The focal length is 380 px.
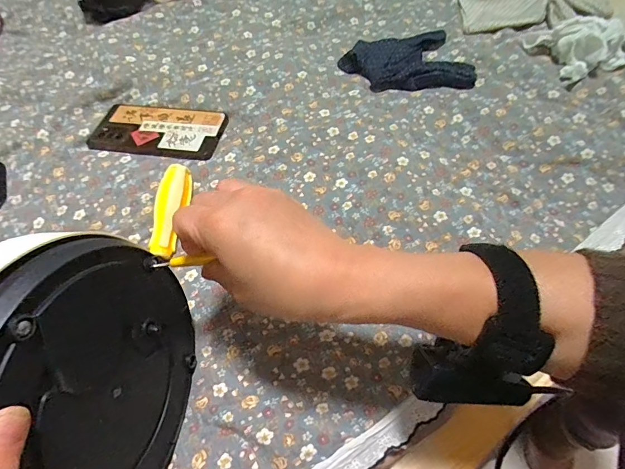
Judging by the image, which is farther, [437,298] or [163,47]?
[163,47]

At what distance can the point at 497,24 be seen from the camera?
19.72 inches

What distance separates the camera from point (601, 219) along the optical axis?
1.267ft

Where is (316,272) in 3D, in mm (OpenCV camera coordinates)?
(2, 22, 212)

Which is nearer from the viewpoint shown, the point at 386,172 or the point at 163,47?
the point at 386,172

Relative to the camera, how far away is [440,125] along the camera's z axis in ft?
1.464

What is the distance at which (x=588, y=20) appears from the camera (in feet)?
1.436

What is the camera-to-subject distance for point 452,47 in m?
0.503

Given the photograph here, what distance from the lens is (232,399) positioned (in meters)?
0.311

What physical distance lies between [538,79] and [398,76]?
0.549ft

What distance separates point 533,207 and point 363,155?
18.8 cm

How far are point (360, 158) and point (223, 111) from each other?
19.4 centimetres

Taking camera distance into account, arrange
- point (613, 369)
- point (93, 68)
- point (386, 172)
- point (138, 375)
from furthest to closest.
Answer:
point (93, 68), point (386, 172), point (138, 375), point (613, 369)

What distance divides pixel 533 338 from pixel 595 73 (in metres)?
0.409

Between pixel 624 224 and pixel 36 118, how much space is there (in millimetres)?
701

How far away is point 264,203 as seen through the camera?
0.232 metres

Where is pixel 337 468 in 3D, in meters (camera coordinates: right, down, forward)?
(0.020, 0.182, 0.291)

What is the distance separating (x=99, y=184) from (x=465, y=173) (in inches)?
16.10

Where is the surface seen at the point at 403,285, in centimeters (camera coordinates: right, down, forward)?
(5.0, 2.8, 20.6)

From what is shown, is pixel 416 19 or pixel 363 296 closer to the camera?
pixel 363 296

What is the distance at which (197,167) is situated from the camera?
433 millimetres

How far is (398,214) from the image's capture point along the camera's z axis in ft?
1.232

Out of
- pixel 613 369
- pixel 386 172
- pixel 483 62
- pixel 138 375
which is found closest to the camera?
pixel 613 369
